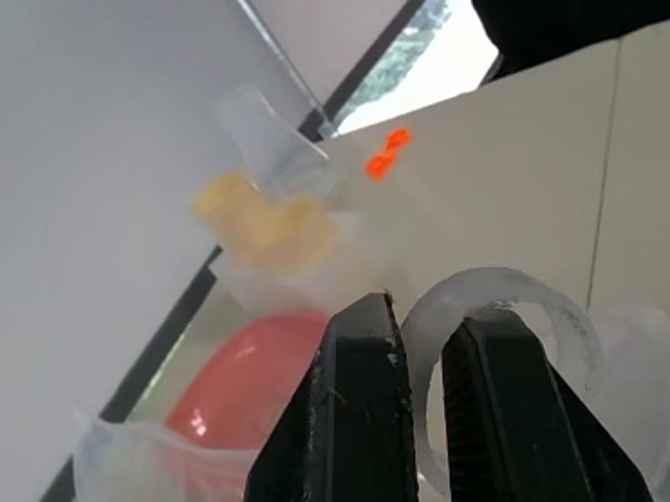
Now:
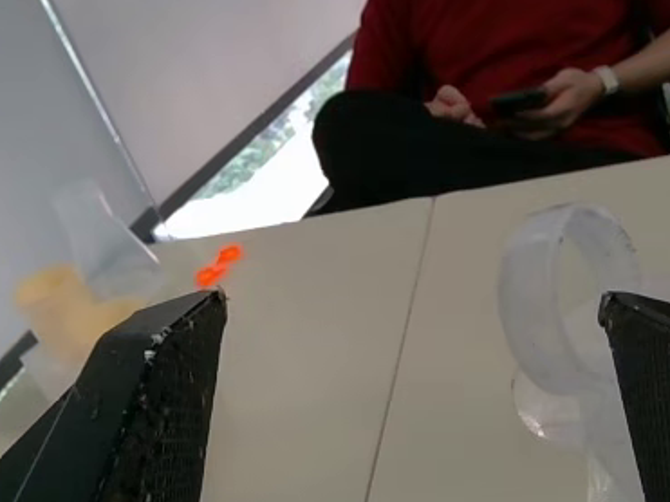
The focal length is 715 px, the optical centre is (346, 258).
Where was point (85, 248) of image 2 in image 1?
[255, 153]
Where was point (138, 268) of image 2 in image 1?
[310, 167]
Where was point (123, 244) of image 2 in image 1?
[294, 148]
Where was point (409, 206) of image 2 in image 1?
[591, 54]
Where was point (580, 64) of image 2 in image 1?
out of view
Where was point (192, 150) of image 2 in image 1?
[348, 42]
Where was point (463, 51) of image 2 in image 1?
out of view
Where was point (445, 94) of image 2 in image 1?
out of view
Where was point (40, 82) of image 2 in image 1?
out of view
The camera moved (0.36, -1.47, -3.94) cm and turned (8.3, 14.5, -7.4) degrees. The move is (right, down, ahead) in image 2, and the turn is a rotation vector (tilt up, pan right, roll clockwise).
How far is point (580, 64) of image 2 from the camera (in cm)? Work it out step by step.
In image 1: out of view, so can't triangulate
Depth by eye ≈ 105.2 cm
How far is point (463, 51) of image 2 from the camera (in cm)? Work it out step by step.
In image 1: out of view, so can't triangulate
Depth by eye ≈ 109.5 cm
